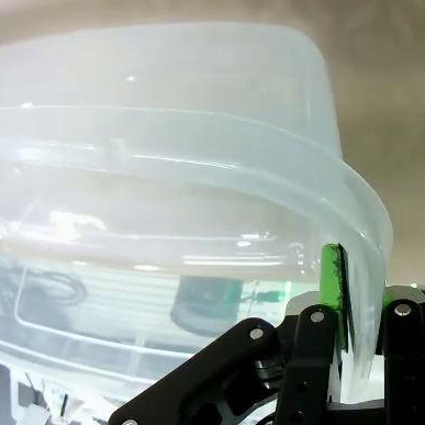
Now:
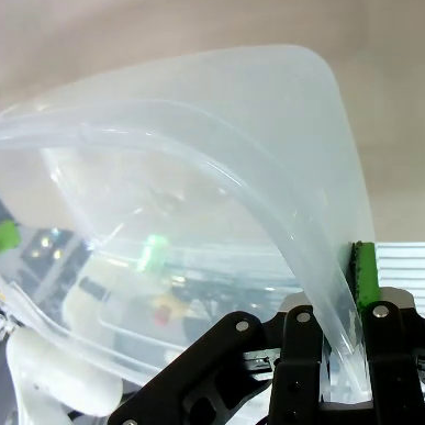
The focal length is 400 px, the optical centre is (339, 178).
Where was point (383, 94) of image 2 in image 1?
out of view
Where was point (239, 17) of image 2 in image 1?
out of view
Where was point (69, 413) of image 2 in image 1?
out of view
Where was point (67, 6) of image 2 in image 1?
out of view
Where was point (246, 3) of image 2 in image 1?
out of view
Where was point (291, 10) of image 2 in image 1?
out of view
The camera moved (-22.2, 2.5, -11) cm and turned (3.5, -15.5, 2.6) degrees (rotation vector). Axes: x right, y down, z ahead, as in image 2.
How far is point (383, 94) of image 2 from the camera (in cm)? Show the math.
Same point in image 1: out of view, so can't triangulate
Depth ≈ 31.6 cm
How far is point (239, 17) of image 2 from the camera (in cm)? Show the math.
Same point in image 1: out of view, so can't triangulate
Depth ≈ 29.0 cm
